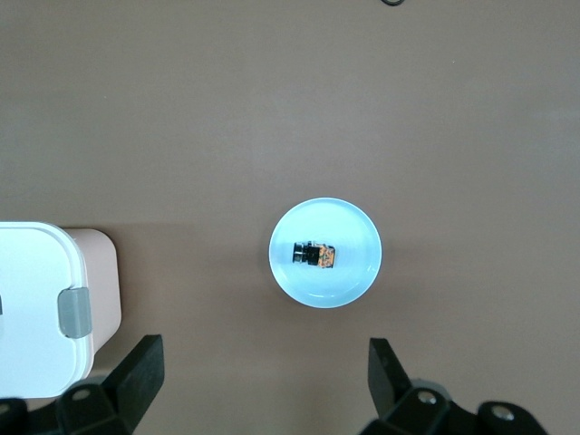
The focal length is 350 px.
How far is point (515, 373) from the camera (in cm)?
60.2
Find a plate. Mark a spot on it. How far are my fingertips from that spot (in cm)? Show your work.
Where the fingertips would meet: pixel (269, 346), depth ≈ 16.4 cm
Plate: pixel (329, 221), depth ≈ 58.7 cm
Ahead = object depth - fingertip depth = 58.7 - 16.4 = 42.3 cm
Right of the fingertips ≈ 7.3 cm
Down from the fingertips ≈ -5.5 cm
Distance = √(ahead² + right² + down²) = √(42.3² + 7.3² + (-5.5)²) = 43.3 cm
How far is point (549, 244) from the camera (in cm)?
58.1
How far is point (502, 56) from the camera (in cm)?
55.7
